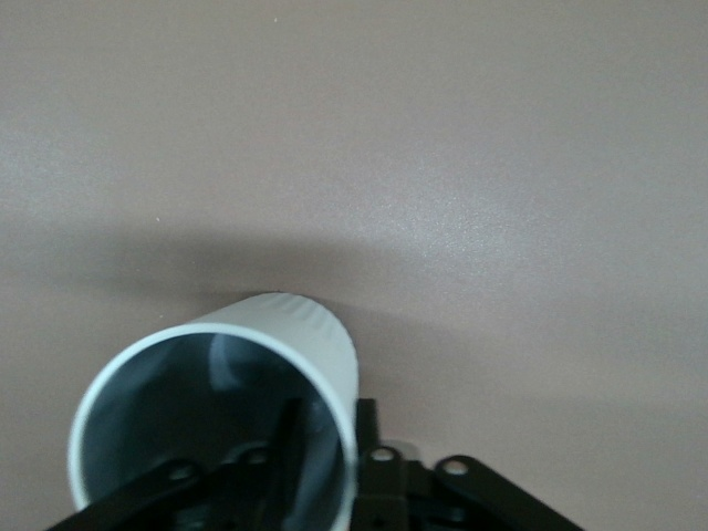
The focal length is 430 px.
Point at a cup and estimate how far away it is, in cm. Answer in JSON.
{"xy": [200, 389], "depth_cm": 18.6}
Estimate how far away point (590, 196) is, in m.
0.208
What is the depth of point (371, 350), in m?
0.212
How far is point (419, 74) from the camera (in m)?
0.204
